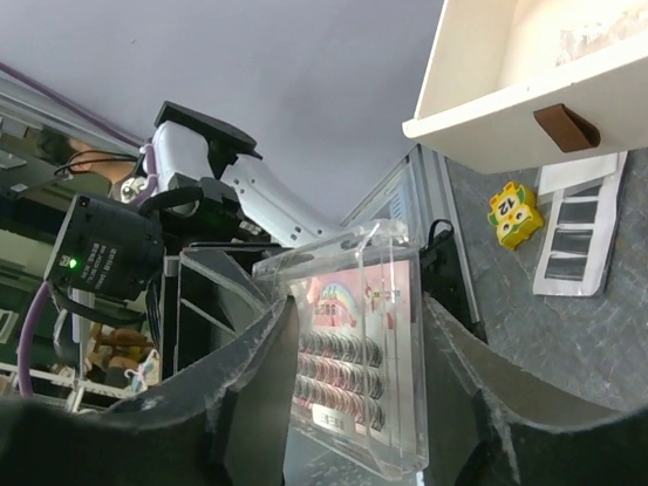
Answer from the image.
* **which nearer point column 604, row 108 or point column 147, row 212:** point column 604, row 108
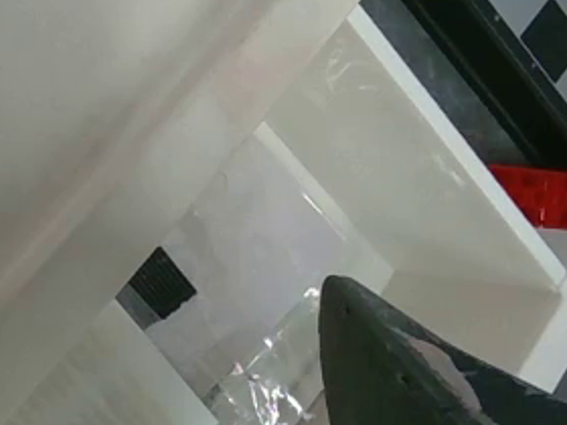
* **which nearer point column 474, row 59 or point column 308, row 403:** point column 308, row 403
